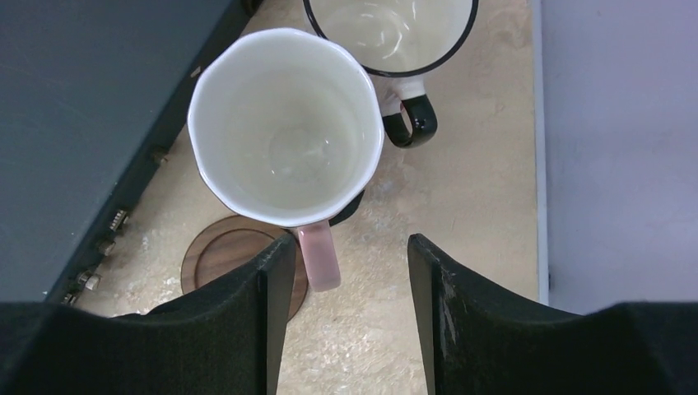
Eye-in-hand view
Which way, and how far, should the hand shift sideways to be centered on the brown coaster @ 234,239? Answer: Left 8.5cm
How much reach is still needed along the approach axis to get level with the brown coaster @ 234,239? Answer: 5.8cm
